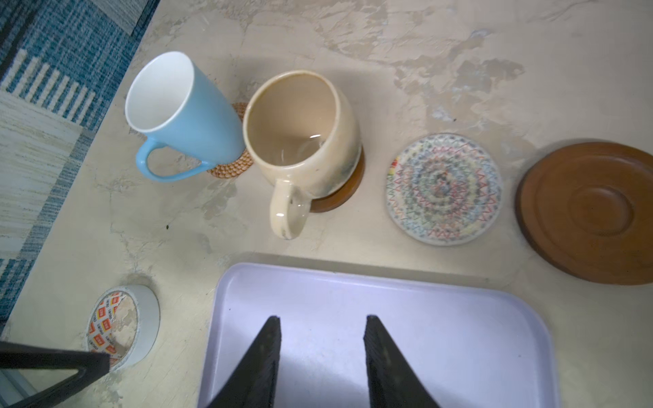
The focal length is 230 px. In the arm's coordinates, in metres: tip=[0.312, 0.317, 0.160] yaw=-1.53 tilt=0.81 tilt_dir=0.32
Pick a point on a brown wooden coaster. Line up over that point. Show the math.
Brown wooden coaster: pixel (583, 200)
Going straight down, the gripper lands at: (365, 303)
Error right in the image ≈ 0.187 m
Error up in the image ≈ 0.080 m
Image right, in the arm's axes = (cos(yaw), sin(yaw)) = (cos(-1.53), sin(-1.53)) = (0.041, -0.999)
Image up, in the arm's axes = (-sin(yaw), cos(yaw)) = (0.999, 0.041)
Move = error right × image right + error up × image up = 0.187 × (0.041, -0.999) + 0.080 × (0.999, 0.041) = (0.088, -0.184) m
Goal = tip + move = (0.312, 0.317) + (0.088, -0.184) = (0.400, 0.133) m
Distance to move = √(0.088² + (-0.184)²) = 0.204 m
Lined up already (within 0.02 m)? 0.204 ≥ 0.02, so no
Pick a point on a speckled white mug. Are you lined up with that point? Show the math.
Speckled white mug: pixel (304, 95)
Going straight down, the gripper lands at: (365, 303)
Error right in the image ≈ -0.037 m
Error up in the image ≈ 0.171 m
Image right, in the arm's axes = (cos(yaw), sin(yaw)) = (cos(-1.53), sin(-1.53)) = (0.041, -0.999)
Image up, in the arm's axes = (-sin(yaw), cos(yaw)) = (0.999, 0.041)
Move = error right × image right + error up × image up = -0.037 × (0.041, -0.999) + 0.171 × (0.999, 0.041) = (0.169, 0.044) m
Goal = tip + move = (0.312, 0.317) + (0.169, 0.044) = (0.481, 0.361) m
Distance to move = √(0.169² + 0.044²) = 0.175 m
Lined up (within 0.02 m)? 0.175 ≥ 0.02, so no
